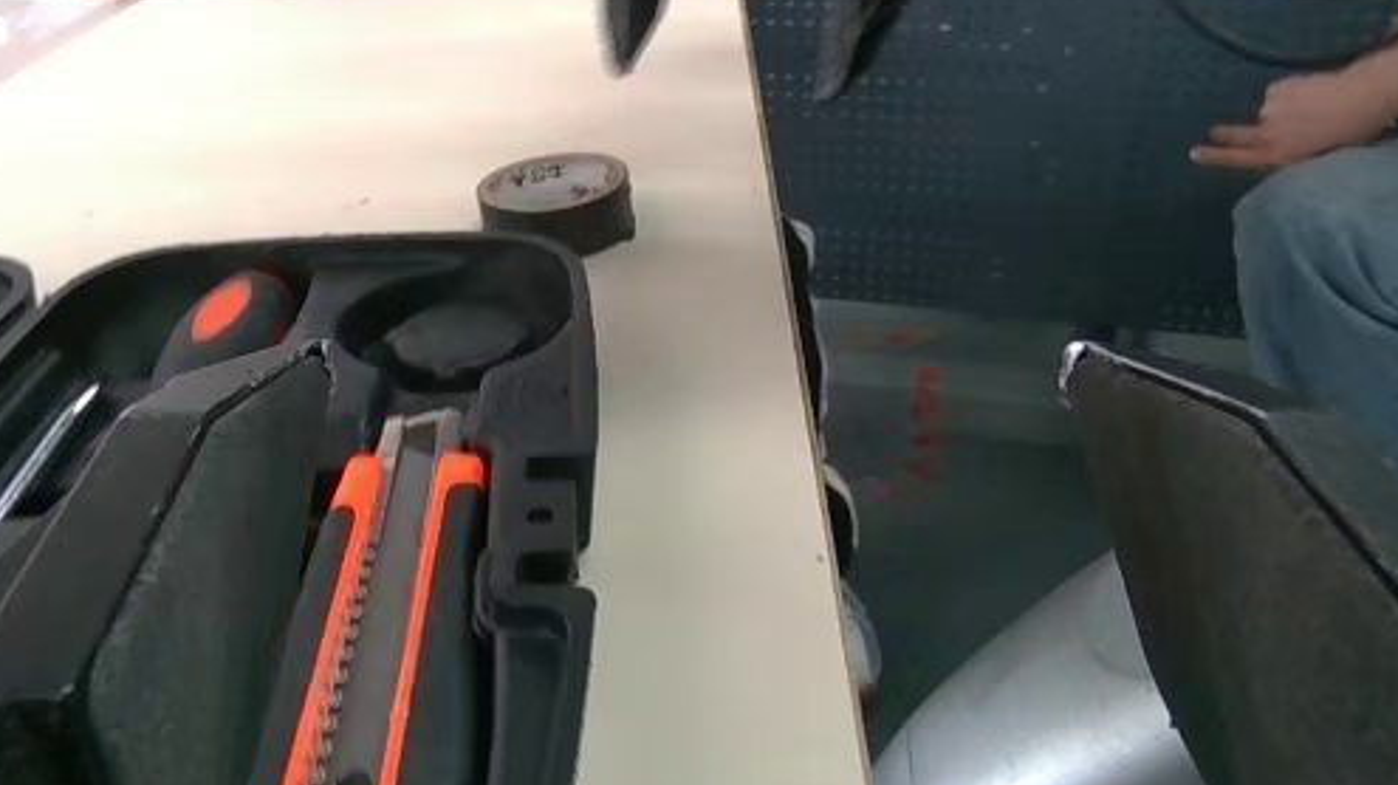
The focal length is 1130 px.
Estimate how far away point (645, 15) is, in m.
0.370
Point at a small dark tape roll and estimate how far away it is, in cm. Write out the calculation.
Position in the image: (571, 196)
Endpoints: (481, 206), (631, 206)
Size in the image = 631 - 481 = 150 px
Real size ≈ 4.8 cm
Distance from the camera = focal length * real size / size in the image = 1130 * 4.8 / 150 = 36.2 cm
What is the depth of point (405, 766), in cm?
16.2
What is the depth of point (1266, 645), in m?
0.073
